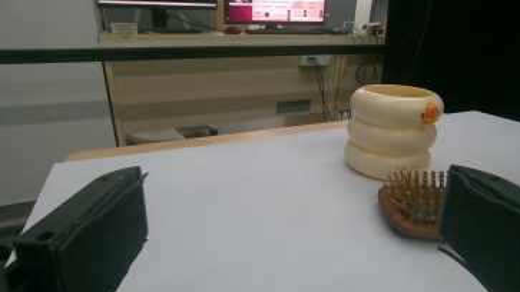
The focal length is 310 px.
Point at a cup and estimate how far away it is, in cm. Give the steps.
Position in the image: (393, 130)
Endpoints: (346, 127), (436, 138)
Apparent span = √((436 - 346)² + (138 - 127)²) = 91 px
Real span ≈ 10.0 cm
Distance = focal length · real span / apparent span = 310 · 10.0 / 91 = 34.1 cm
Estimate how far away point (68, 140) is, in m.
1.315
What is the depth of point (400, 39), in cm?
144.0
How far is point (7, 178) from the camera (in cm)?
127.7
